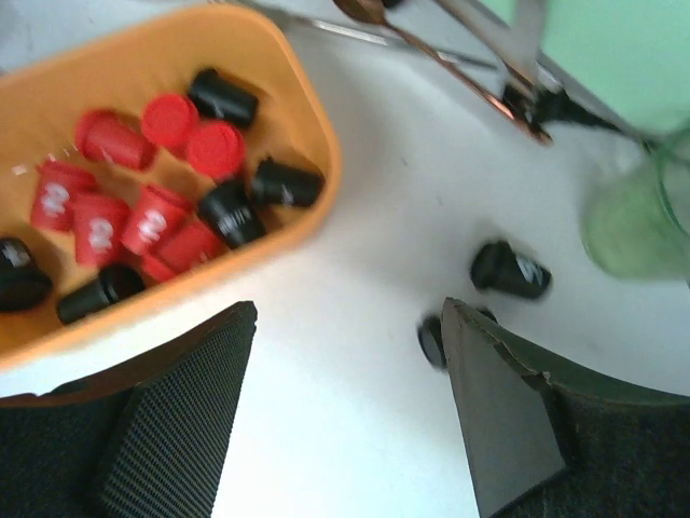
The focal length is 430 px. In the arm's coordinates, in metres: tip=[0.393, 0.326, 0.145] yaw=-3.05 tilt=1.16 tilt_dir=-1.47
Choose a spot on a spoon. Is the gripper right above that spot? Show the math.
Spoon: pixel (372, 16)
Going straight down, the gripper lands at: (343, 346)
Offset right in the picture ≈ 0.022 m
Offset up in the picture ≈ 0.243 m
Picture right, in the arm's axes = (cos(yaw), sin(yaw)) = (cos(-3.05), sin(-3.05)) = (-0.996, -0.091)
Picture up, in the arm's axes = (-sin(yaw), cos(yaw)) = (0.091, -0.996)
Move = offset right × picture right + offset up × picture up = 0.022 × (-0.996, -0.091) + 0.243 × (0.091, -0.996) = (0.000, -0.244) m
New position = tip + move = (0.393, 0.326) + (0.000, -0.244) = (0.393, 0.082) m
Distance to move = √(0.000² + (-0.244)²) = 0.244 m
Lined up (within 0.02 m)? 0.244 ≥ 0.02, so no
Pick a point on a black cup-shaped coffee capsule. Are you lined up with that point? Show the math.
Black cup-shaped coffee capsule: pixel (217, 97)
Going straight down, the gripper lands at: (343, 346)
Offset right in the picture ≈ -0.083 m
Offset up in the picture ≈ 0.160 m
Picture right, in the arm's axes = (cos(yaw), sin(yaw)) = (cos(-3.05), sin(-3.05)) = (-0.996, -0.091)
Picture up, in the arm's axes = (-sin(yaw), cos(yaw)) = (0.091, -0.996)
Move = offset right × picture right + offset up × picture up = -0.083 × (-0.996, -0.091) + 0.160 × (0.091, -0.996) = (0.097, -0.152) m
New position = tip + move = (0.393, 0.326) + (0.097, -0.152) = (0.490, 0.174) m
Distance to move = √(0.097² + (-0.152)²) = 0.180 m
Lined up (within 0.02 m)? 0.180 ≥ 0.02, so no
